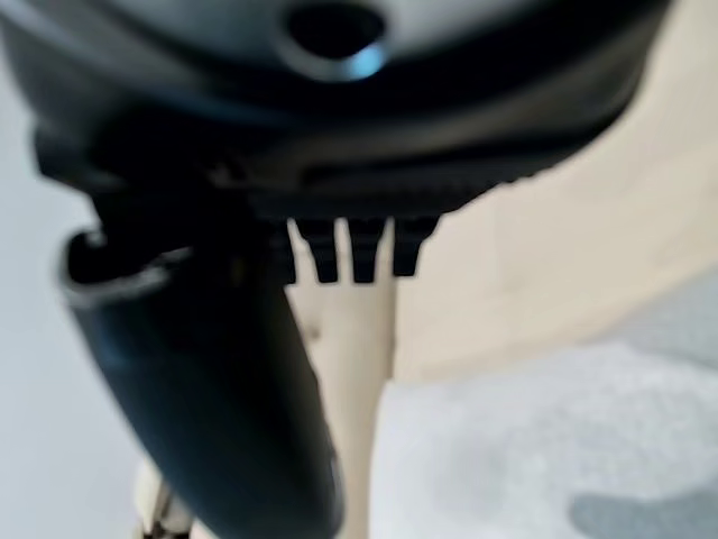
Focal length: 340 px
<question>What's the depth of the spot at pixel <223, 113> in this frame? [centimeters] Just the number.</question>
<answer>4.6</answer>
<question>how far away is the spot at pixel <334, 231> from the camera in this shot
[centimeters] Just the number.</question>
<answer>10.5</answer>
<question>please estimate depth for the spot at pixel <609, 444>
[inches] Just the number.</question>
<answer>7.3</answer>
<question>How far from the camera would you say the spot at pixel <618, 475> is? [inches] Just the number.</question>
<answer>6.9</answer>
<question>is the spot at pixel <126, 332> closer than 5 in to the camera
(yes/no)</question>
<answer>yes</answer>
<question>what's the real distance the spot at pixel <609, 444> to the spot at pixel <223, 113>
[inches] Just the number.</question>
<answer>9.3</answer>
